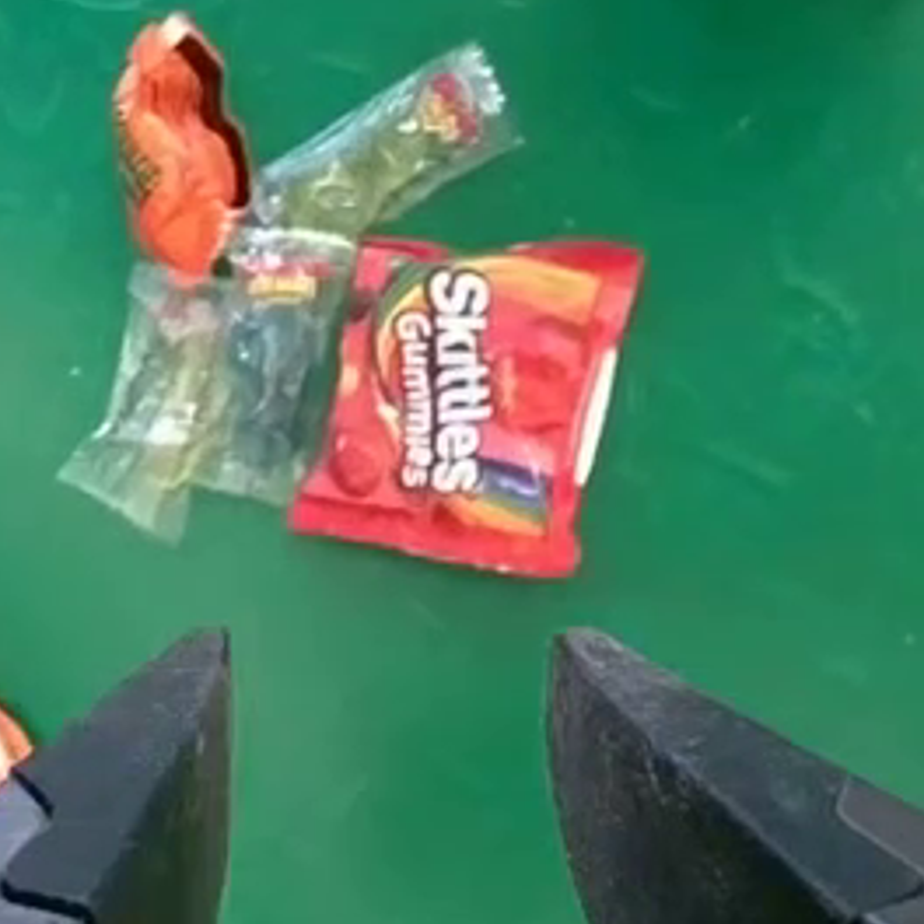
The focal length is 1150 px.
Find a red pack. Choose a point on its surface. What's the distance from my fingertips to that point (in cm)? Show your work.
Where the fingertips would meet: at (422, 692), depth ≈ 10.9 cm
Red pack: at (481, 334), depth ≈ 30.2 cm
Forward = object depth − fingertip depth = 30.2 − 10.9 = 19.3 cm
Right of the fingertips ≈ 3.4 cm
Down from the fingertips ≈ -6.2 cm
Total distance = √(forward² + right² + down²) = √(19.3² + 3.4² + (-6.2)²) = 20.6 cm
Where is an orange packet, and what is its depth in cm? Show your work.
Position in the image: (187, 169)
Opposite edges: (159, 21), (204, 273)
Apparent span = √((204 − 159)² + (273 − 21)²) = 256 px
Real span ≈ 7.7 cm
Depth = focal length × real span ÷ apparent span = 1150 × 7.7 ÷ 256 = 34.6 cm
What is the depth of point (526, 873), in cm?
28.6
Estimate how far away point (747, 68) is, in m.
0.317
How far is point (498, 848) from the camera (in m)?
0.289
